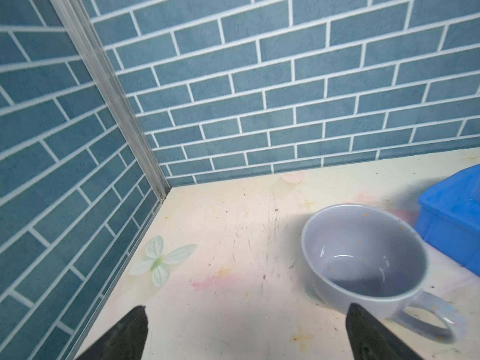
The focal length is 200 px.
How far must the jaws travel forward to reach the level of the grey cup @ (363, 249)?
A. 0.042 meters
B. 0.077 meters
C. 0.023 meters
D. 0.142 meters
D
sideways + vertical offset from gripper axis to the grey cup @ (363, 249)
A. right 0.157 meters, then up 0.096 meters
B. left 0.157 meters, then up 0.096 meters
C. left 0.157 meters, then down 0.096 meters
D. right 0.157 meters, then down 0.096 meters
D
